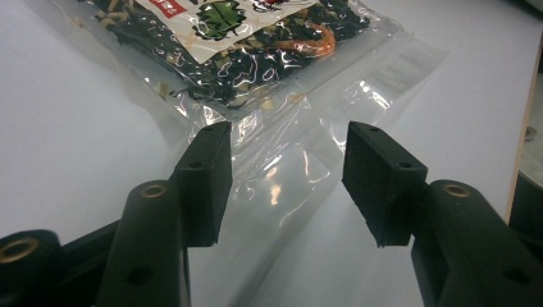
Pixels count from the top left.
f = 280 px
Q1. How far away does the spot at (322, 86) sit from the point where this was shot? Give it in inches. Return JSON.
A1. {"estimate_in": 6.5}

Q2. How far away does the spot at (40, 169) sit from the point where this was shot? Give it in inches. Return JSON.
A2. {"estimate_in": 4.6}

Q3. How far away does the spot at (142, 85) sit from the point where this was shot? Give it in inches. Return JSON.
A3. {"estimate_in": 5.9}

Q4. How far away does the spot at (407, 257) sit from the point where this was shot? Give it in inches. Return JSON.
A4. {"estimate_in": 4.7}

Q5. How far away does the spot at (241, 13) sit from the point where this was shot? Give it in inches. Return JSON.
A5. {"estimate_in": 6.3}

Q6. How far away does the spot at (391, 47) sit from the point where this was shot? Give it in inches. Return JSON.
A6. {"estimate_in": 7.8}

